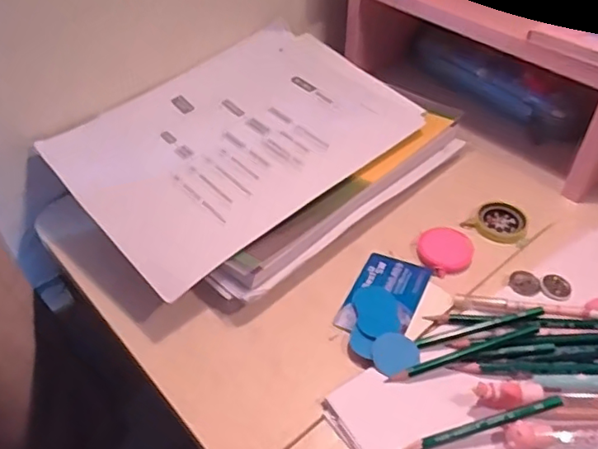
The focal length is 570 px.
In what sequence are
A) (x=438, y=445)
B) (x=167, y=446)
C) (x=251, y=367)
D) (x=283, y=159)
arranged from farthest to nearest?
1. (x=167, y=446)
2. (x=283, y=159)
3. (x=251, y=367)
4. (x=438, y=445)

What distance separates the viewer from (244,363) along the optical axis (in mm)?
427

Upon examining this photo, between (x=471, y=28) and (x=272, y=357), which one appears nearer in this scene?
(x=272, y=357)

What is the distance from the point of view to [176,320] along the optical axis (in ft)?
1.47

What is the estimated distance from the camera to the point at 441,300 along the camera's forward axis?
462mm

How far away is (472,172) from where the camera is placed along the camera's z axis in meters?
0.57

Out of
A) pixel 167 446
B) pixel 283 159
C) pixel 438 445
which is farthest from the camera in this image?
pixel 167 446

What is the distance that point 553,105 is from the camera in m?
0.60

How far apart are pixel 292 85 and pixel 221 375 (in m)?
0.31

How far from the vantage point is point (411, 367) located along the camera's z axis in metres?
0.41

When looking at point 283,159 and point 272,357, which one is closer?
point 272,357

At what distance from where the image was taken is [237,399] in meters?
0.40

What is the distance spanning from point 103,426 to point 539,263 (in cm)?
51.3

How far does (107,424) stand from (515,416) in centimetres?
48.9

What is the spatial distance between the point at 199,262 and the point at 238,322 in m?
0.06

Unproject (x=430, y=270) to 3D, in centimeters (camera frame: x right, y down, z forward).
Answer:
(11.1, 3.9, 48.6)

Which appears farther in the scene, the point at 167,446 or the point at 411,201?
the point at 167,446

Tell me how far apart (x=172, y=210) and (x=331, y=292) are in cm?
14.8

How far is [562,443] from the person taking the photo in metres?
0.38

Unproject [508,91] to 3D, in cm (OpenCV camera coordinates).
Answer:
(22.5, -14.4, 62.7)

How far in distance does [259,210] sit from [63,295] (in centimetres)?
26.6

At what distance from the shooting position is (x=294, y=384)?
41.4 cm

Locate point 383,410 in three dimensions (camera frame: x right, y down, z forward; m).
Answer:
(0.058, 0.128, 0.394)
